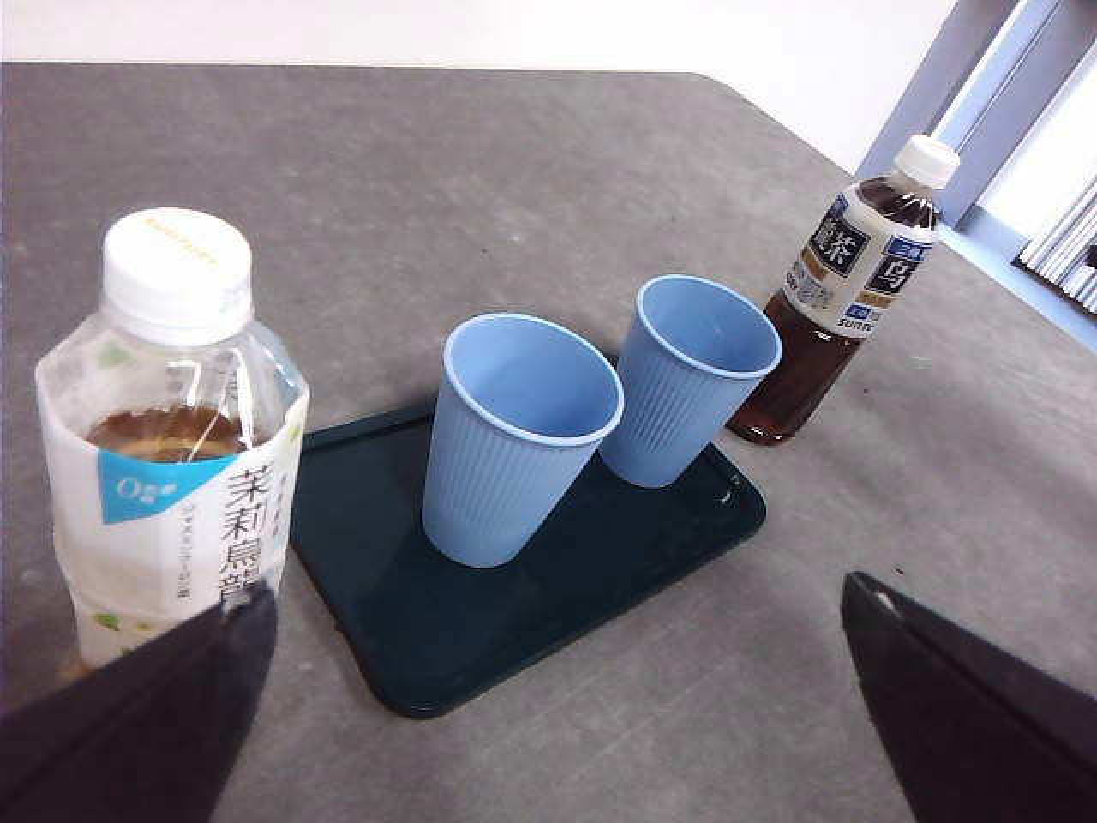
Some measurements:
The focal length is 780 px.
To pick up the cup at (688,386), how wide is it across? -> 7.0 cm
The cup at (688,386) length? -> 12.2 cm
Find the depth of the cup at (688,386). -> 40.4 cm
